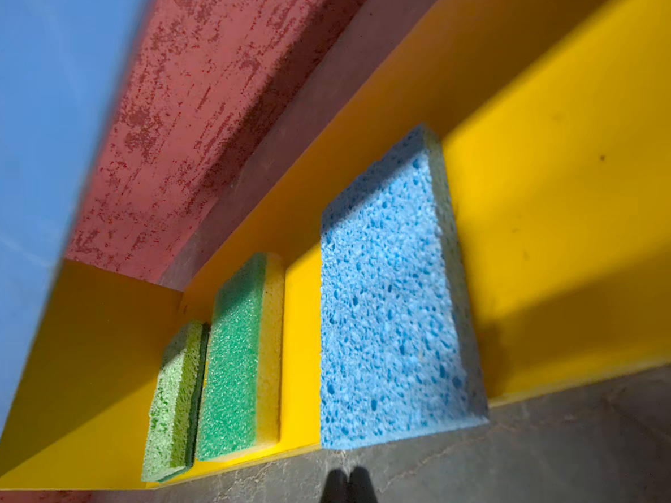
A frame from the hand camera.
Input: If the camera may only move in a straight line, which of the smaller green sponge at [173, 411] or the blue sponge at [403, 383] is the longer trip to bump?
Output: the smaller green sponge
Input: If the photo is flipped horizontally, on which side of the blue sponge at [403, 383] would the smaller green sponge at [173, 411] appear: right or left?
Output: right
Input: Which is horizontally closer to the right edge of the image, the blue sponge at [403, 383] or the large green sponge at [241, 392]?
Output: the blue sponge
